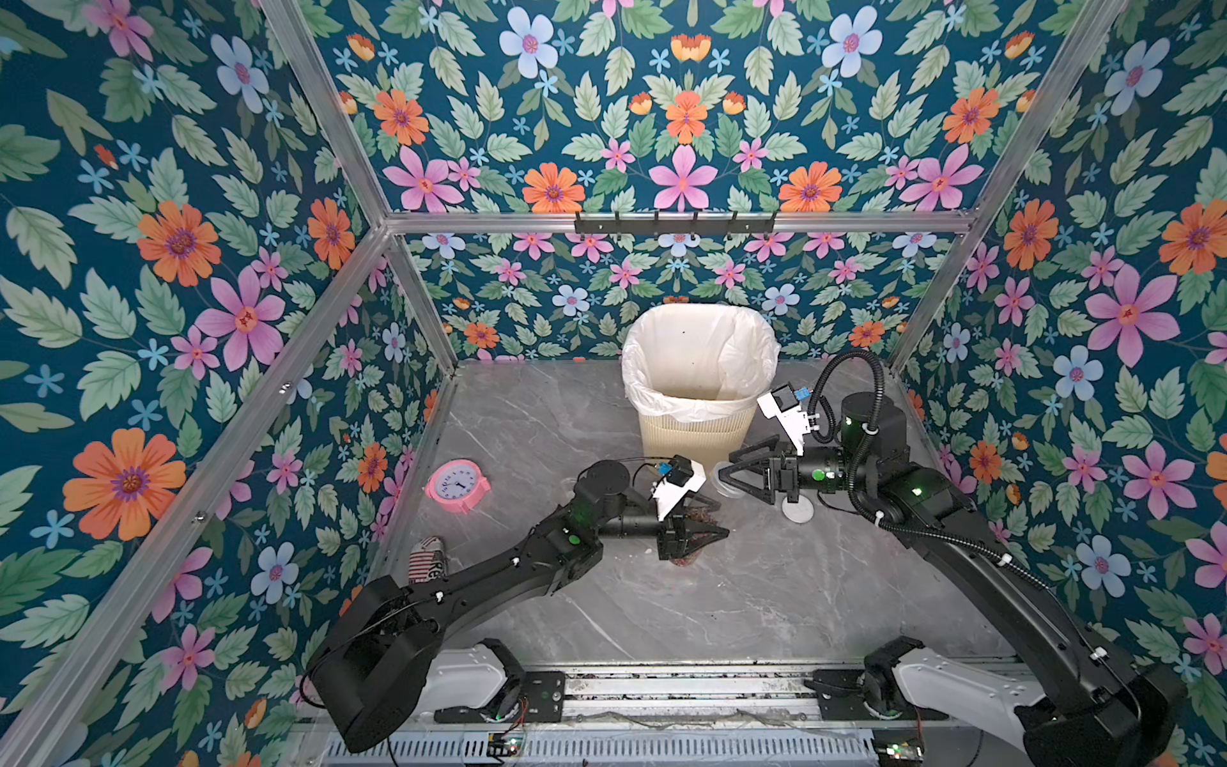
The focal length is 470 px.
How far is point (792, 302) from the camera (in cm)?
113.1
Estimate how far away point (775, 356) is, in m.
0.841
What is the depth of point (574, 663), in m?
0.800
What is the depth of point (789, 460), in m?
0.579
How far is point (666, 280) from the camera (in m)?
1.075
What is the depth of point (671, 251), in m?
1.018
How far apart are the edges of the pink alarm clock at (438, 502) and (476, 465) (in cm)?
10.3
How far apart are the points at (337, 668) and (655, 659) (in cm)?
51.1
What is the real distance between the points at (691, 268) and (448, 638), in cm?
85.4
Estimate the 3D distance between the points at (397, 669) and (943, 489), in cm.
57.3
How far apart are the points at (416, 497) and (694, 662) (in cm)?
65.7
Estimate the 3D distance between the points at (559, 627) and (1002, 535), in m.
0.866
